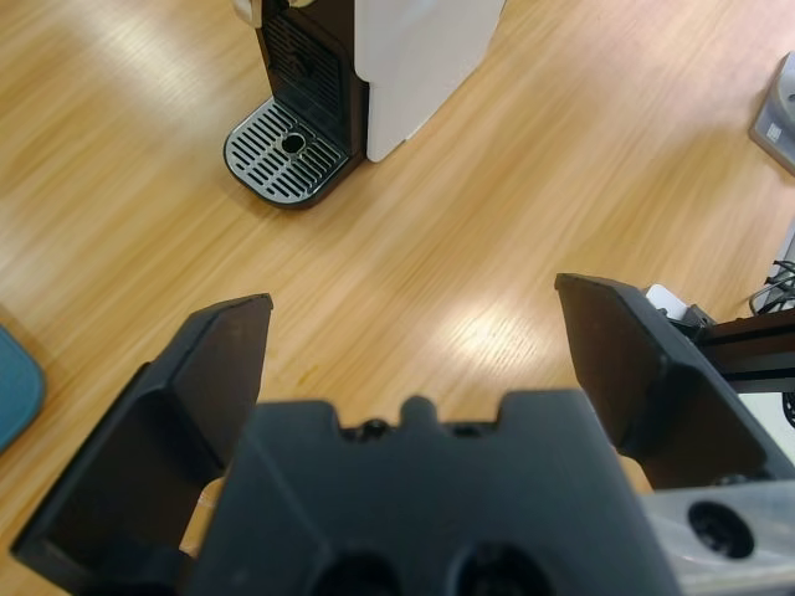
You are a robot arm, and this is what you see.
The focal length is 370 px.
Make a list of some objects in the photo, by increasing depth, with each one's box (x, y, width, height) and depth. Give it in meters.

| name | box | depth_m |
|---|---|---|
| white coffee machine | [225, 0, 281, 209] | 0.232 |
| blue object | [0, 327, 45, 124] | 0.256 |

